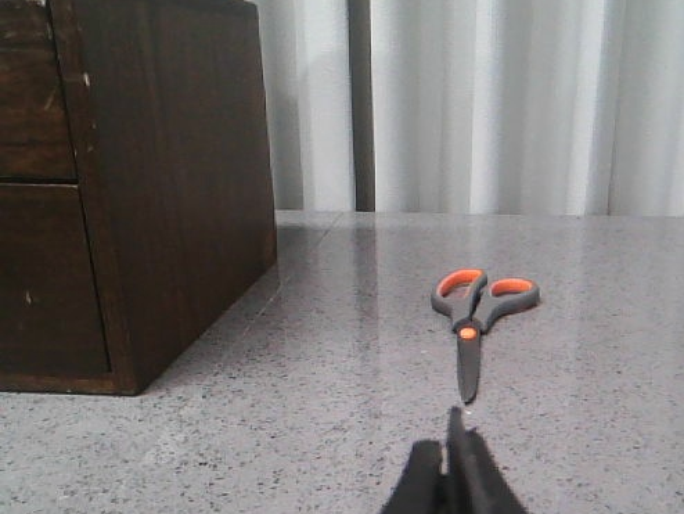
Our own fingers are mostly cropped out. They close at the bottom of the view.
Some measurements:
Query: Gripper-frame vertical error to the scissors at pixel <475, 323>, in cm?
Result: down 9.9 centimeters
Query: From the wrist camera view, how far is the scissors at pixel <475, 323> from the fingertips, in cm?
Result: approx. 33.3 centimeters
